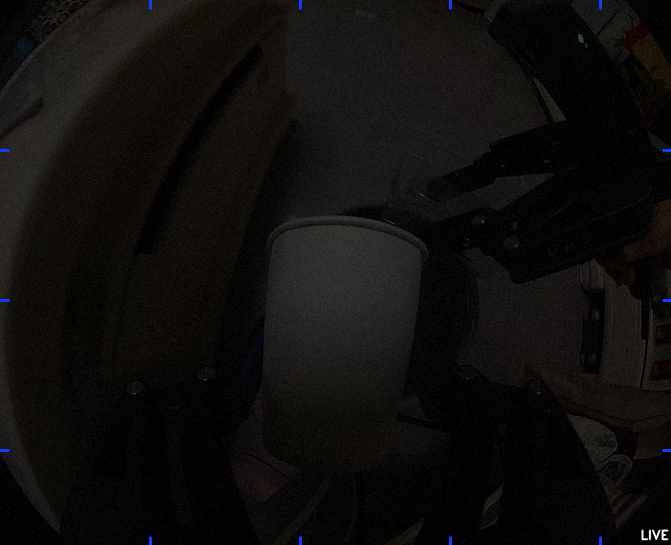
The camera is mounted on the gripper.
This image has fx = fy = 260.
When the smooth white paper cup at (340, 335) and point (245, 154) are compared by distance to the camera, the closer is the smooth white paper cup at (340, 335).
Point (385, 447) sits 0.084 meters from the camera.
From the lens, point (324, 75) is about 0.658 meters away.
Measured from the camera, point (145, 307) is 0.198 meters away.
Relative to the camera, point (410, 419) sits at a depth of 0.450 meters.
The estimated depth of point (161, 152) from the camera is 0.177 meters.
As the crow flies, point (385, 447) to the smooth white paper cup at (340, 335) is 0.056 meters.
